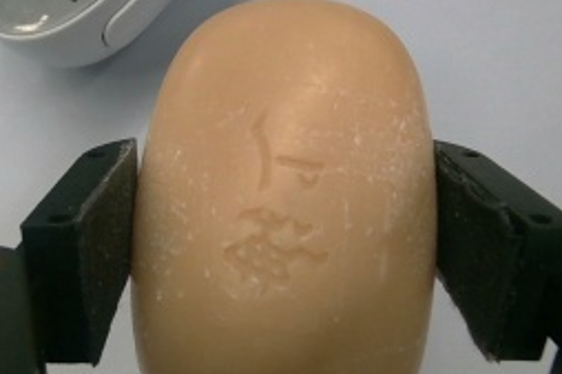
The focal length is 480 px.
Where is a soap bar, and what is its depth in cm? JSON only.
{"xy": [284, 215], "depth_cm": 8.0}
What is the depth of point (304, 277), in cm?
7.8
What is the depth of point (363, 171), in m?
0.084
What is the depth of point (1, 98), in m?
0.217
